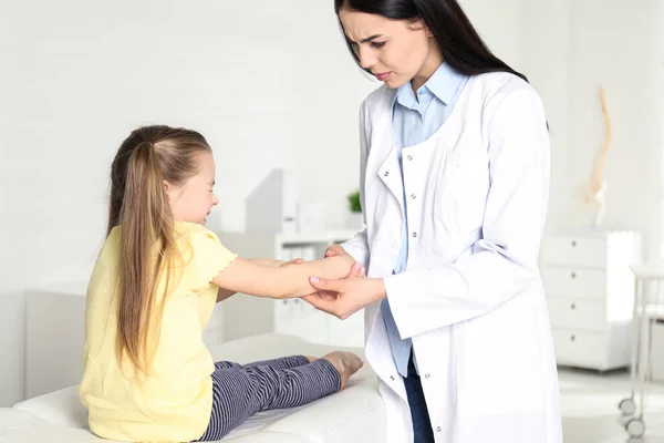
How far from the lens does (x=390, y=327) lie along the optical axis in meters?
1.71

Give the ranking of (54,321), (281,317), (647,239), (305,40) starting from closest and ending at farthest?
(54,321)
(281,317)
(305,40)
(647,239)

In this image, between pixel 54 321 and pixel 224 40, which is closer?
pixel 54 321

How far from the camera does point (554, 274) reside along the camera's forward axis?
5527 millimetres

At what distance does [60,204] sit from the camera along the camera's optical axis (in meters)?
3.58

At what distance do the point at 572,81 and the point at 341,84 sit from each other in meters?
1.81

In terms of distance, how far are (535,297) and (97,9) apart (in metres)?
2.61

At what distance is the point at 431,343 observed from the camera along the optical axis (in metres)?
1.62

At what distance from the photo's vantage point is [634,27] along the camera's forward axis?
5695 millimetres

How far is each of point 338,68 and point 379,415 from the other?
11.3 feet

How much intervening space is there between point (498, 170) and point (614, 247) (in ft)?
13.2

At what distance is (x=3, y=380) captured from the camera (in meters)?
3.47

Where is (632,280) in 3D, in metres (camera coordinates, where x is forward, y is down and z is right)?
(5.54, 0.35, 1.80)

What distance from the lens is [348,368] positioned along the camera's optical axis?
2189 millimetres

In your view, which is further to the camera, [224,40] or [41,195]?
[224,40]

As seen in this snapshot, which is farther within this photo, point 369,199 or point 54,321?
point 54,321

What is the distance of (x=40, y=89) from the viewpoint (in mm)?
3459

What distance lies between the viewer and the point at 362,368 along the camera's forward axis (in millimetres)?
2416

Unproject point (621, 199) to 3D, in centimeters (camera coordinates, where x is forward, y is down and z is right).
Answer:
(578, -14, 181)

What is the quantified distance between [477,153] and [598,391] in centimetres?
366

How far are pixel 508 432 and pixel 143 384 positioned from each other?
64 cm

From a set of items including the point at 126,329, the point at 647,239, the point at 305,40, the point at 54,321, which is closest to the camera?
the point at 126,329

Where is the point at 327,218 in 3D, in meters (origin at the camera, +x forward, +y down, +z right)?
(4.97, -0.01, -0.03)
